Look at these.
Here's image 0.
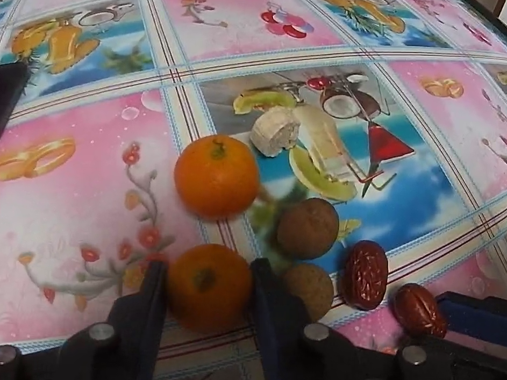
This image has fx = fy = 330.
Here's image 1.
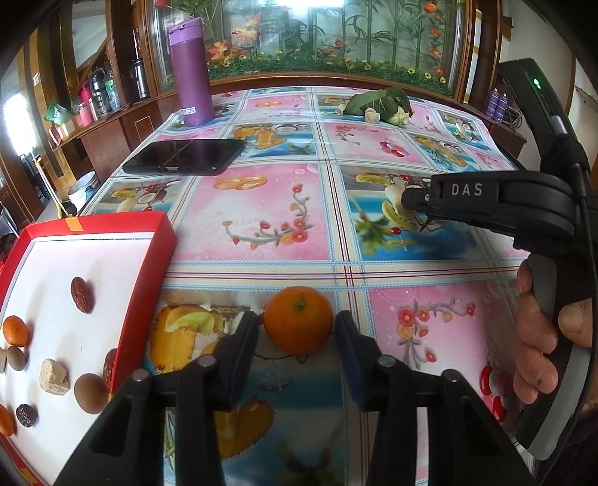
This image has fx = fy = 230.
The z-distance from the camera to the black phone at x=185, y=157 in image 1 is 23.6 cm.
